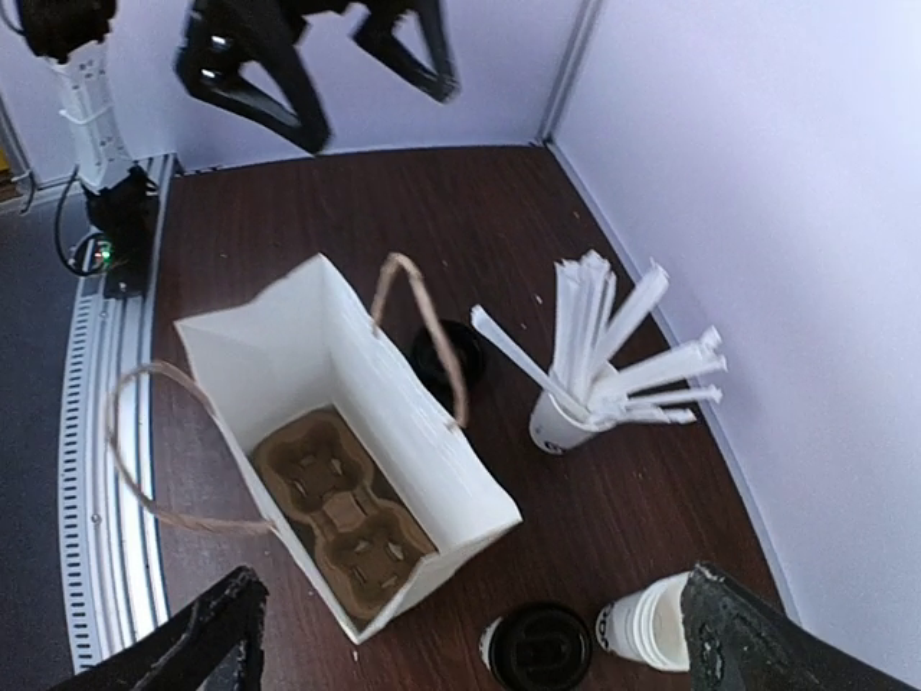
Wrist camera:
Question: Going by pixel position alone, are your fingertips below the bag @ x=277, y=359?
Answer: yes

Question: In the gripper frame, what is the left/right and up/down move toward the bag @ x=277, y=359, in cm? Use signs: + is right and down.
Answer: -15, +7

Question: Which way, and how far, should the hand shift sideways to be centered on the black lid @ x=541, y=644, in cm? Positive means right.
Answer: +6

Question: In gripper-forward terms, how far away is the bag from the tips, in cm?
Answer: 27

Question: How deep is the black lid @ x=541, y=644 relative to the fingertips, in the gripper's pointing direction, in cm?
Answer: 15

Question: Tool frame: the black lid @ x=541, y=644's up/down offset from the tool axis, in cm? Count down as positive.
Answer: +27

